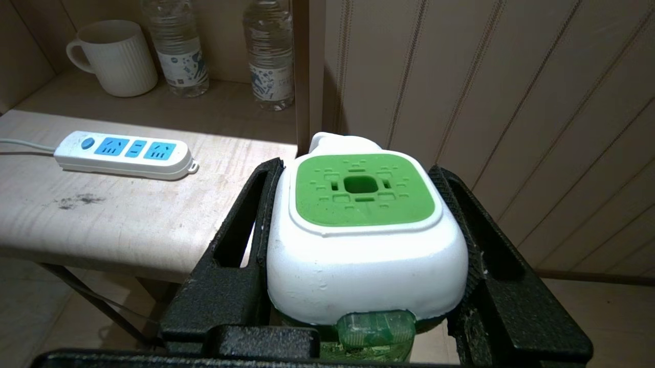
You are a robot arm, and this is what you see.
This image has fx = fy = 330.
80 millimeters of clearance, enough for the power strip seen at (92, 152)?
yes
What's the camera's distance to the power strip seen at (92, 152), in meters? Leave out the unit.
0.399
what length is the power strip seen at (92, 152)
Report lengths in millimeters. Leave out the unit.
165
